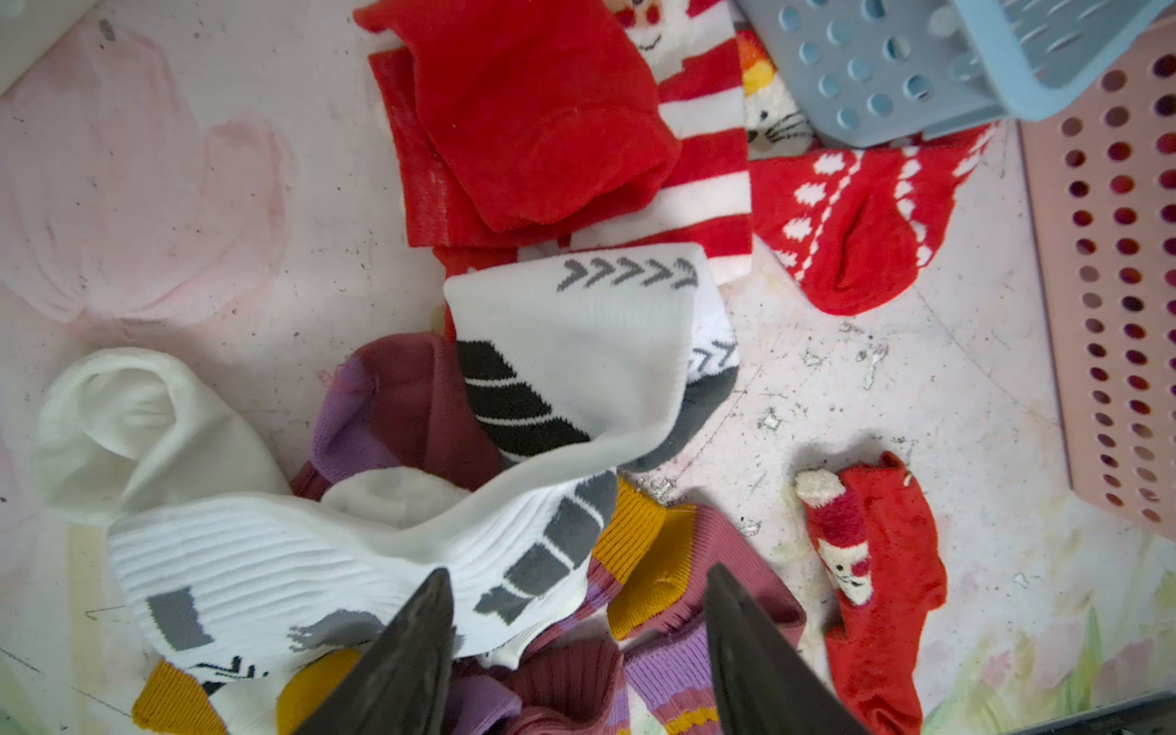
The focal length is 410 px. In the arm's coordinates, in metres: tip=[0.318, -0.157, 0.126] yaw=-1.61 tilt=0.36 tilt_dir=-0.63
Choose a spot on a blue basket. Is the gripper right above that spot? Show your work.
Blue basket: at (892, 70)
Going straight down, the gripper lands at: (562, 529)
Offset right in the image ≈ 0.121 m
Offset up in the image ≈ 0.132 m
Image right, in the arm's axes = (cos(yaw), sin(yaw)) = (cos(-1.61), sin(-1.61)) = (-0.039, -0.999)
Image up, in the arm's axes = (-sin(yaw), cos(yaw)) = (0.999, -0.039)
Move = offset right × image right + offset up × image up = 0.121 × (-0.039, -0.999) + 0.132 × (0.999, -0.039) = (0.127, -0.126) m
Goal = tip + move = (0.318, -0.157) + (0.127, -0.126) = (0.445, -0.283) m
Length of the move = √(0.127² + (-0.126)²) = 0.179 m
Lined up (within 0.02 m)? 0.179 ≥ 0.02, so no
